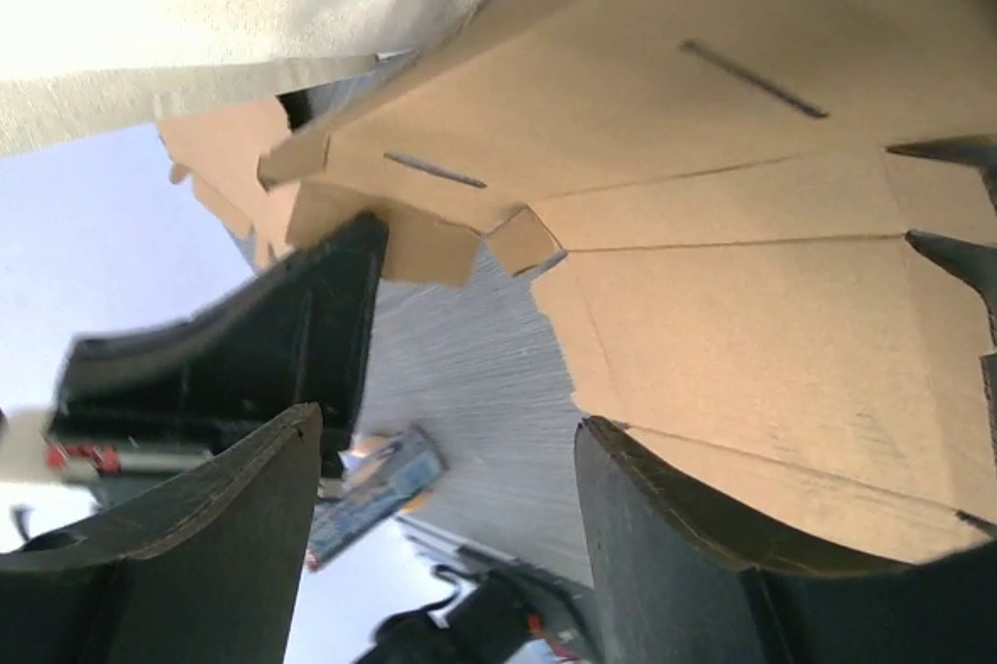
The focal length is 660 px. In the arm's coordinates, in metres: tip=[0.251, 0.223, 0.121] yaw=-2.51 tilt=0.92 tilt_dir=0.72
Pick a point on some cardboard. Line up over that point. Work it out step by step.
Cardboard: pixel (680, 122)
Where the gripper would land: (733, 234)
Offset right in the image ≈ -0.021 m
Offset up in the image ≈ 0.029 m
Image right, in the arm's axes = (cos(yaw), sin(yaw)) = (cos(-2.51), sin(-2.51)) = (-0.807, -0.590)
Image up, in the arm's axes = (-sin(yaw), cos(yaw)) = (0.590, -0.807)
Move = offset right * image right + offset up * image up = -0.021 * (-0.807, -0.590) + 0.029 * (0.590, -0.807) = (0.034, -0.011) m
New position = tip + move = (0.251, 0.223) + (0.034, -0.011) = (0.285, 0.212) m
Length of the move = sqrt(0.034^2 + (-0.011)^2) = 0.036 m
Already lined up (within 0.02 m)? 0.036 >= 0.02, so no
